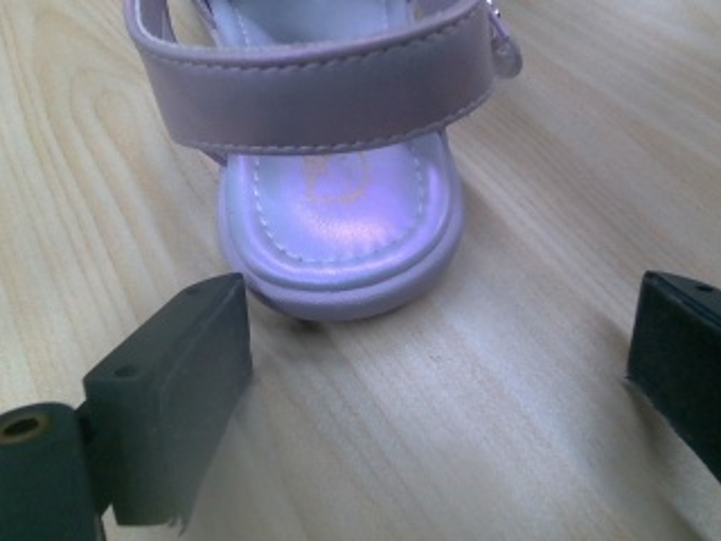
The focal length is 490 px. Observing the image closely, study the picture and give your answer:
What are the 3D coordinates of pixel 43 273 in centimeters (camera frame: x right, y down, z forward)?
(-7.5, 0.1, 12.2)

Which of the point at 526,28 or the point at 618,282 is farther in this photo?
the point at 526,28

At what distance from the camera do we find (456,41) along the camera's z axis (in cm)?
6.7

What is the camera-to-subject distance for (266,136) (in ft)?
0.242

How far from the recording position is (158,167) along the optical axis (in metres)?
0.135

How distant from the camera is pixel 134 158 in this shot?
0.137 meters

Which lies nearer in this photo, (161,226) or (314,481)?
(314,481)

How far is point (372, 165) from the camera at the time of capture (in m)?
0.108

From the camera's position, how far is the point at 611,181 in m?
0.122

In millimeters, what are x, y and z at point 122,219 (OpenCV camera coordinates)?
(-60, -13, 128)

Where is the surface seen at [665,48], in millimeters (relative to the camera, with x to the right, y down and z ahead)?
(95, -69, 144)

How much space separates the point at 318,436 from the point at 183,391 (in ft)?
0.123

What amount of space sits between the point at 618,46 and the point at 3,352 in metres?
0.184

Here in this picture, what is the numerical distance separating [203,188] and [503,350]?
0.085 m

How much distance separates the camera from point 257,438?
9.9 centimetres

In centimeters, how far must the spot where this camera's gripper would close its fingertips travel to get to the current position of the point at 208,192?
6.5

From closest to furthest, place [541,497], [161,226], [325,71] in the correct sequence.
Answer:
1. [325,71]
2. [541,497]
3. [161,226]

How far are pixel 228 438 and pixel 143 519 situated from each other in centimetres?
3.4

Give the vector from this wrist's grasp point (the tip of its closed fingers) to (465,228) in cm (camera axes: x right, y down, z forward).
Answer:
(0.9, -1.7, 0.7)

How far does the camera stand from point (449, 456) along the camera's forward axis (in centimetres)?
9.4

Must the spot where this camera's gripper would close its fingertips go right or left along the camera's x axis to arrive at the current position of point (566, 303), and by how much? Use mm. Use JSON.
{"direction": "right", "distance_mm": 29}

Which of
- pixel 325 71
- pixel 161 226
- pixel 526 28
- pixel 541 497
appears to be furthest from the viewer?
pixel 526 28

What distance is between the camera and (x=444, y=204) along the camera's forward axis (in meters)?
0.104

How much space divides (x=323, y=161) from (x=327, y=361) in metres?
0.044

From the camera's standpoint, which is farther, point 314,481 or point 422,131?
point 314,481

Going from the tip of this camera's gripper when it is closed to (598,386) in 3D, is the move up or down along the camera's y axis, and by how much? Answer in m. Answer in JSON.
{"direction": "down", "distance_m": 0.018}

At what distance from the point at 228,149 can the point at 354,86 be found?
2.4 centimetres
